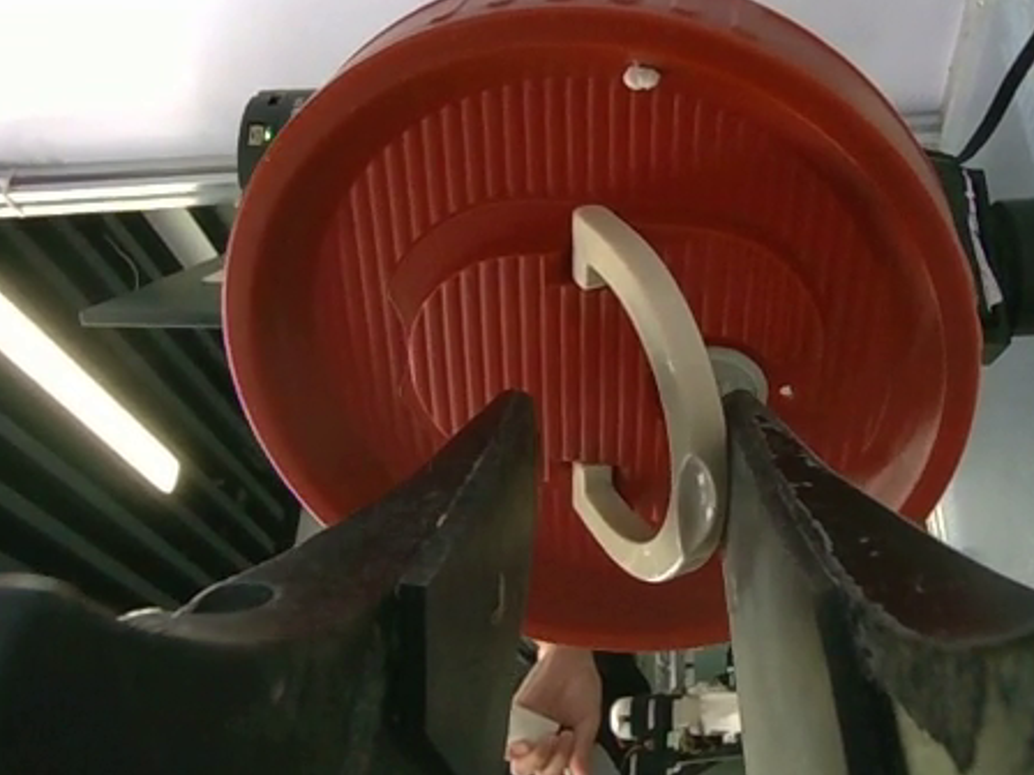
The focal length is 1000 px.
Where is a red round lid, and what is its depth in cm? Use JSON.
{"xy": [407, 303], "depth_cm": 16.2}
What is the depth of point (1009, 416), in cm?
65.9
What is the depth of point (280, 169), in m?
0.149
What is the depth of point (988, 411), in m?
0.708
